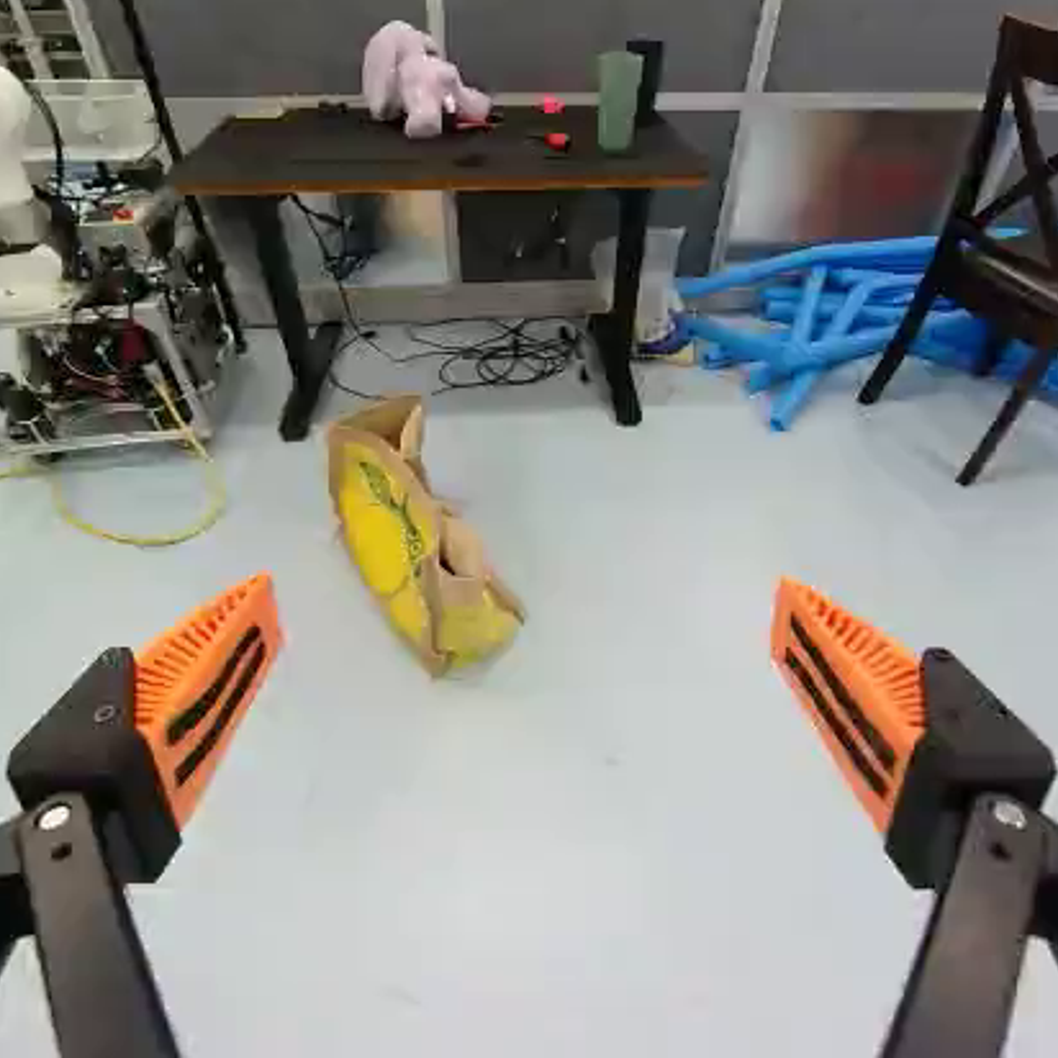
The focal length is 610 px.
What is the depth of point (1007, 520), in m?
1.381
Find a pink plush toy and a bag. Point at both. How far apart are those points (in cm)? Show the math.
Pink plush toy: at (409, 83), depth ~ 136.4 cm
Bag: at (419, 558), depth ~ 98.1 cm
Offset across the image ~ 100.5 cm
Depth offset = 136.4 - 98.1 = 38.3 cm
Distance = sqrt(offset across the image**2 + depth offset**2) = sqrt(100.5**2 + 38.3**2) = 107.6 cm
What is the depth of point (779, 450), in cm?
156.4
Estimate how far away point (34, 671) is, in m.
1.092
